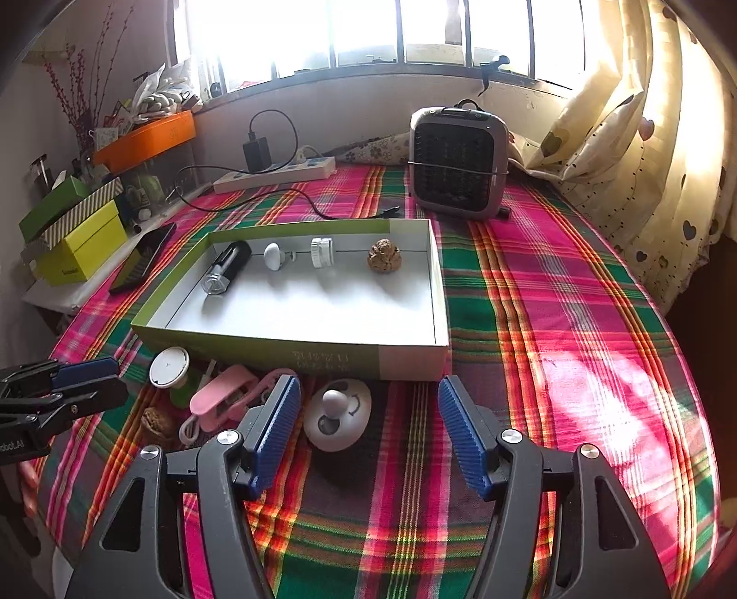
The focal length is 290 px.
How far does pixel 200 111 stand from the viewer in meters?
0.504

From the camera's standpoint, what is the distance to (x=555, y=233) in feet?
0.983

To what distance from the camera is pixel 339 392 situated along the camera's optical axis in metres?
0.140

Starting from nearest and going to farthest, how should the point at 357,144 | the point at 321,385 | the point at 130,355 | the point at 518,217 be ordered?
the point at 321,385 → the point at 130,355 → the point at 518,217 → the point at 357,144

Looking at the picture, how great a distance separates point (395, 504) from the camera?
4.50 inches

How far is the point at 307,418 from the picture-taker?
14.3cm

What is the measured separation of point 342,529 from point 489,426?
0.092m

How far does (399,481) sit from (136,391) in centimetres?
21.2

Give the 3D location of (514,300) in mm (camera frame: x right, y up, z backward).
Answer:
(121, 0, -214)

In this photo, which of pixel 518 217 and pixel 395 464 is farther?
pixel 518 217

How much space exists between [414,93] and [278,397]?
58.9cm

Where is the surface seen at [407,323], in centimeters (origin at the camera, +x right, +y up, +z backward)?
(2.8, -1.7, -20.3)

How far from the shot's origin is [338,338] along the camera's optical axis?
0.197 meters

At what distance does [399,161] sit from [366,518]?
545 millimetres

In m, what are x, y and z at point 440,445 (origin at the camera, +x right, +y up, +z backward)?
(0.039, -0.079, -0.136)

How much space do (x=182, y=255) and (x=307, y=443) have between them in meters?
0.313

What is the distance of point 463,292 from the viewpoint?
226mm

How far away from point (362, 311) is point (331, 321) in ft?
0.082

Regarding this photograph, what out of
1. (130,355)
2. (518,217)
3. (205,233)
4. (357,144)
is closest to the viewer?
(130,355)

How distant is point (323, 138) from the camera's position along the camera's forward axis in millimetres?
542

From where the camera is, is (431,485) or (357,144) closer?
(431,485)

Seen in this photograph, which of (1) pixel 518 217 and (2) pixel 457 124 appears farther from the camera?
(1) pixel 518 217

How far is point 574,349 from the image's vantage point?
0.170 metres
